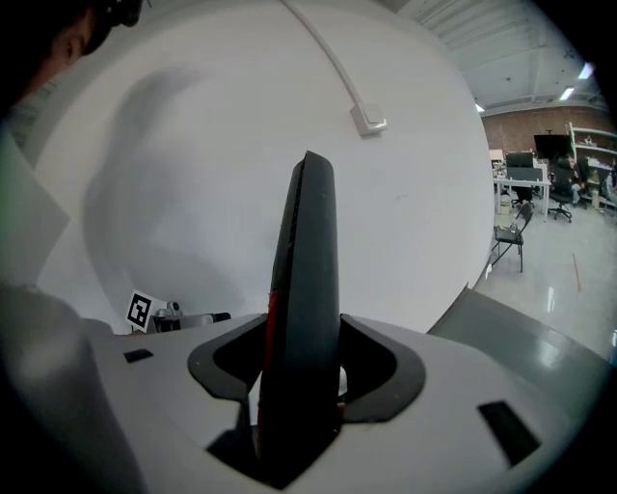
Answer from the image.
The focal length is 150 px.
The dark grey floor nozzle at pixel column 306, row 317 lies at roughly 8 cm from the camera.
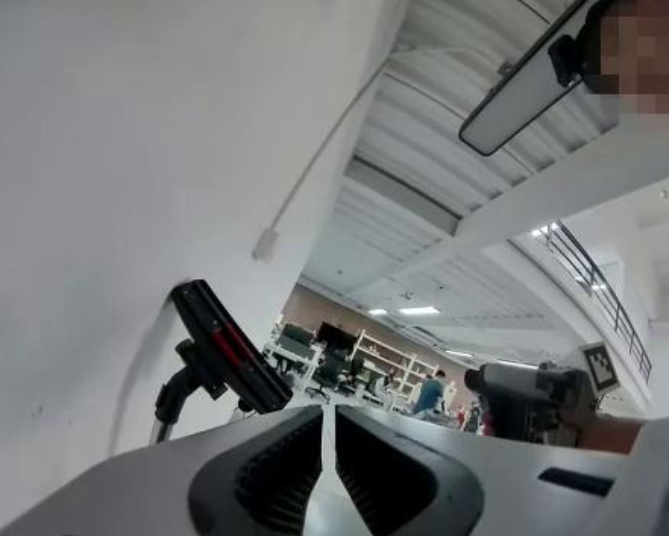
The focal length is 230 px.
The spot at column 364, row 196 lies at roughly 244 cm from the camera.
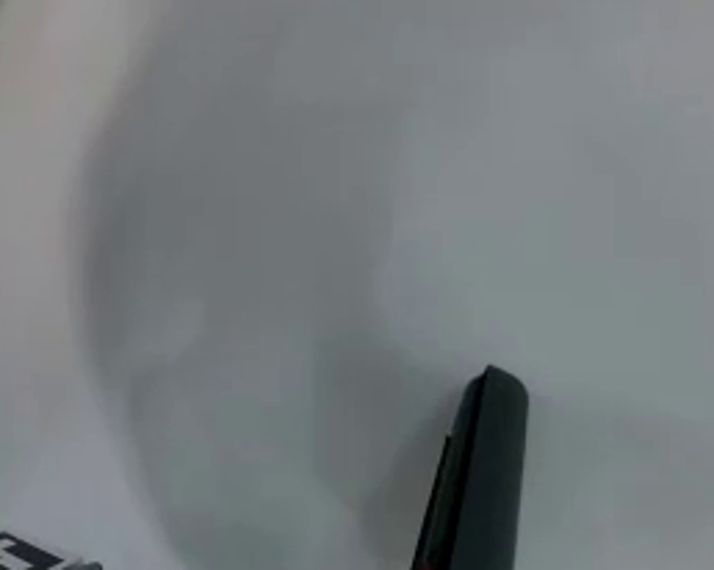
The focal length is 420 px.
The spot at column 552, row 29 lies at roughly 18 cm from the camera.
